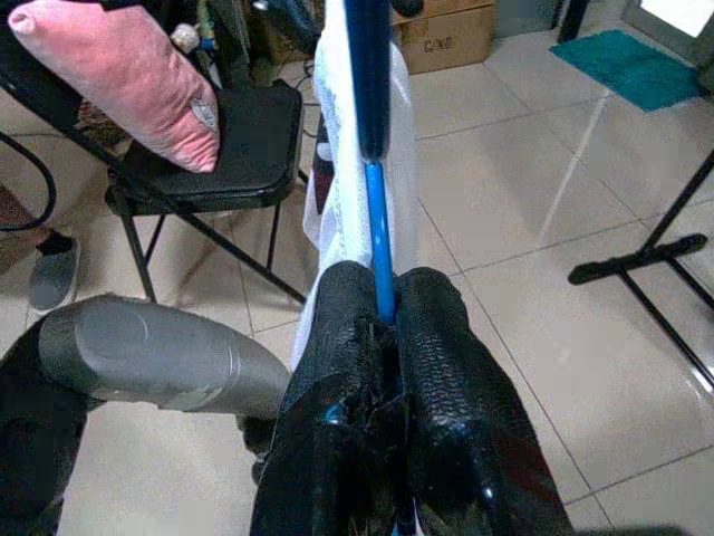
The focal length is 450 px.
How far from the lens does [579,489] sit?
867mm

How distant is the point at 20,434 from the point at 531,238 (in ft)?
3.889

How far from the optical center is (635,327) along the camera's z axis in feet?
3.480

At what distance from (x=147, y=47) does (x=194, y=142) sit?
18.3 centimetres

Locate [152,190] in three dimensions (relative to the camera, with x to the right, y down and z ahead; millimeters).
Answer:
(-389, -134, 837)

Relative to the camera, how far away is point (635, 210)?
1310mm

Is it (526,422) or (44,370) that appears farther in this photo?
(44,370)

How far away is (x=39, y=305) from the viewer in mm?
1203

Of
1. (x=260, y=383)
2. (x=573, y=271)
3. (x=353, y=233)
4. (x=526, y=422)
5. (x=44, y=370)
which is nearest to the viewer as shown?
(x=526, y=422)

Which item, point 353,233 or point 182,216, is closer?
point 353,233

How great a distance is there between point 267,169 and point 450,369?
88.9 cm

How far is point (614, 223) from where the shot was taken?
1.275m

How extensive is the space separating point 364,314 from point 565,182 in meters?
1.473

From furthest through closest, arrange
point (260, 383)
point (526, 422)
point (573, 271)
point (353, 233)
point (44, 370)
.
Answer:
point (573, 271), point (260, 383), point (44, 370), point (353, 233), point (526, 422)

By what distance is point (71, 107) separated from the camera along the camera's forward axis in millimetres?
756

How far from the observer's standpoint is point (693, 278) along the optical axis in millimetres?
1133

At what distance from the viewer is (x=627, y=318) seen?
107.5 centimetres

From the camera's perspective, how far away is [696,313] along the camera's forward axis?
1.089 metres

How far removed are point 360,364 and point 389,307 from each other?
21 mm

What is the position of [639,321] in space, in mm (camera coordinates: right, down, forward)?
(676, 143, 1072)

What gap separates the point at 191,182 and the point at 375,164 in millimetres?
879

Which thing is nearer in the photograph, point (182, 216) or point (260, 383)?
point (260, 383)

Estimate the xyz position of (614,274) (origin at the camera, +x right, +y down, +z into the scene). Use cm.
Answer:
(65.0, 3.2, 113.6)
